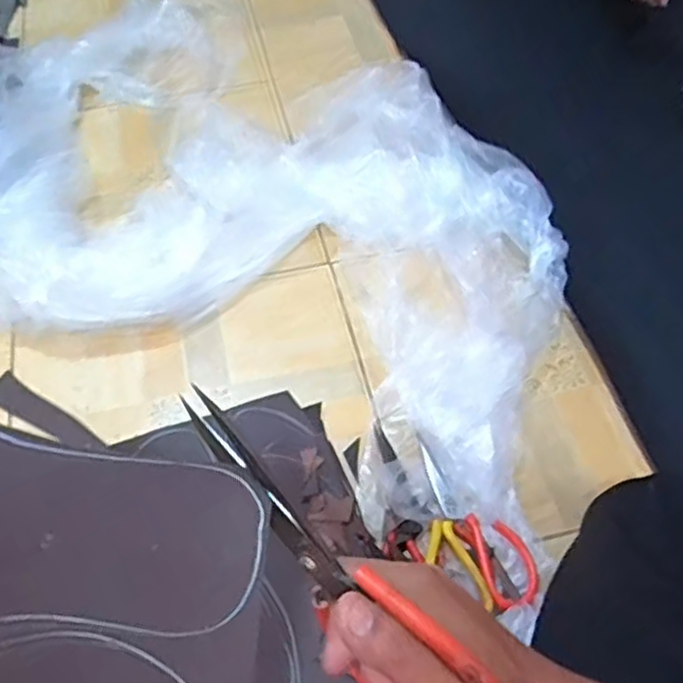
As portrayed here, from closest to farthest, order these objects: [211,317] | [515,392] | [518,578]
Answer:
[518,578] < [515,392] < [211,317]

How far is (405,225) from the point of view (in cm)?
86.3

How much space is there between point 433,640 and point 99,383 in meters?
0.603

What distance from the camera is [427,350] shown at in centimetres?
76.6

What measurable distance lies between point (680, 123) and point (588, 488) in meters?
0.740

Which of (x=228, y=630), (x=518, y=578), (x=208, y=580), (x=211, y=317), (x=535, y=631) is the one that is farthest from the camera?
(x=211, y=317)

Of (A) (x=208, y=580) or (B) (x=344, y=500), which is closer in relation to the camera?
(A) (x=208, y=580)

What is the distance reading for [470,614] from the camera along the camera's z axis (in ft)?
1.004

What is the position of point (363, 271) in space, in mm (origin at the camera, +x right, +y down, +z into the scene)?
(27, -88, 859)

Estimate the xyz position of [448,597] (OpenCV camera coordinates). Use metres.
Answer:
(0.049, 0.118, 0.310)

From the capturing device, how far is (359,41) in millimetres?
1165

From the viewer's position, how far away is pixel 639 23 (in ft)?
3.630

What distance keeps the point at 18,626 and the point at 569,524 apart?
550mm

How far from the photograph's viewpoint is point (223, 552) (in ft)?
0.980

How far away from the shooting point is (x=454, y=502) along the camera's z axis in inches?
26.93

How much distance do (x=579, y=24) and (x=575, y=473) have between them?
34.39 inches

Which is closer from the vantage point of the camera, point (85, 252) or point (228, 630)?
point (228, 630)

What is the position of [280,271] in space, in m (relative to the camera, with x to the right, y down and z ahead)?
(-0.079, -0.090, 0.878)

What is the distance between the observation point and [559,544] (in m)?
0.668

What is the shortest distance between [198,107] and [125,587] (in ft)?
2.669

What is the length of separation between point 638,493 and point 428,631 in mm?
399

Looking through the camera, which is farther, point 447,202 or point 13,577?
point 447,202

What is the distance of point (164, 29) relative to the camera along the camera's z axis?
3.565 ft
